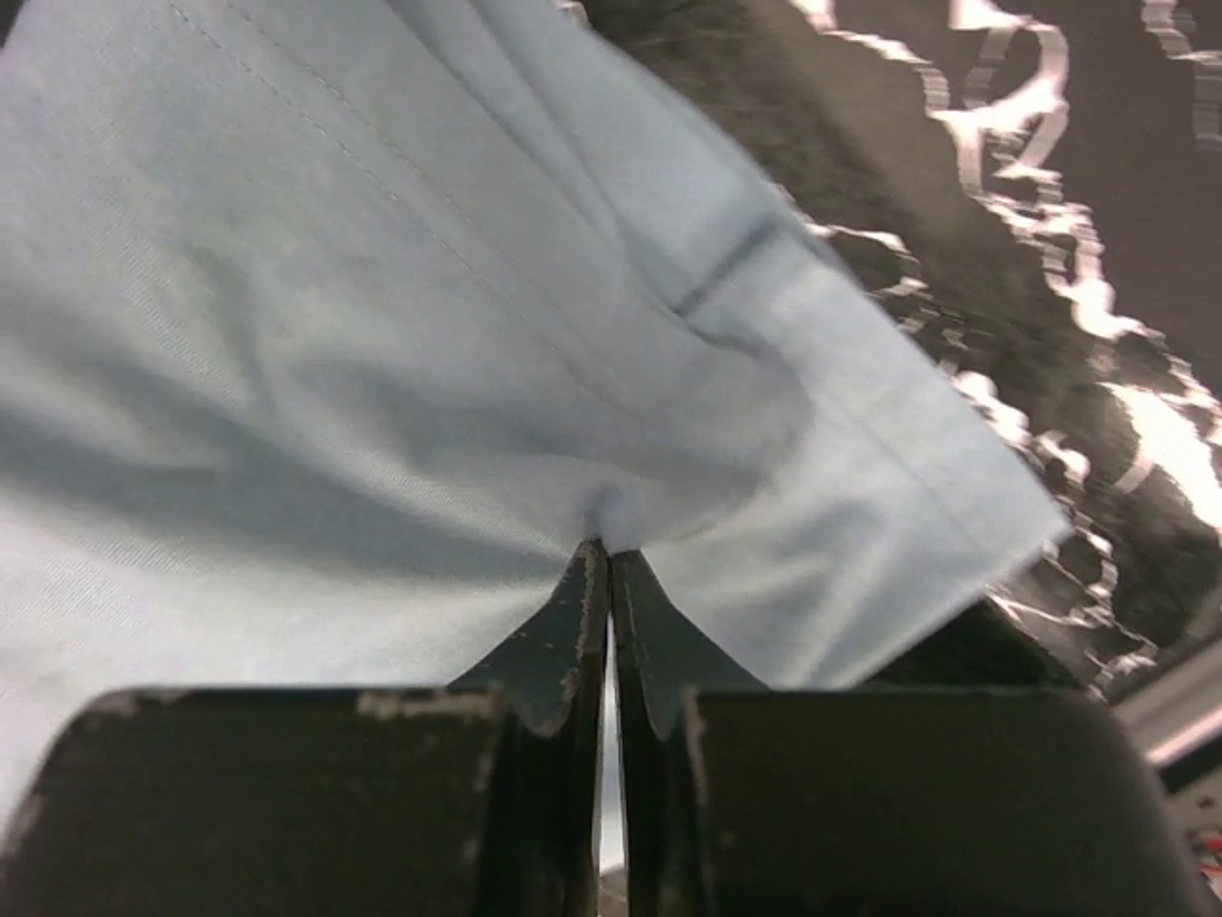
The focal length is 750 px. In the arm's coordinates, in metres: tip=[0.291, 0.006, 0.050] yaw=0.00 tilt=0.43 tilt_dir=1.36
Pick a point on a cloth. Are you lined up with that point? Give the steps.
Cloth: at (396, 300)
Going straight down, the gripper lands at: (601, 508)
Error right in the image ≈ -0.040 m
Error up in the image ≈ 0.048 m
Image right, in the arm's axes = (cos(yaw), sin(yaw)) = (cos(0.00), sin(0.00)) = (1.000, 0.000)
Image up, in the arm's axes = (-sin(yaw), cos(yaw)) = (0.000, 1.000)
Move = error right × image right + error up × image up = -0.040 × (1.000, 0.000) + 0.048 × (0.000, 1.000) = (-0.040, 0.048) m
New position = tip + move = (0.291, 0.006) + (-0.040, 0.048) = (0.251, 0.054) m
Length of the move = √((-0.040)² + 0.048²) = 0.062 m
Lined up (within 0.02 m)? 0.062 ≥ 0.02, so no
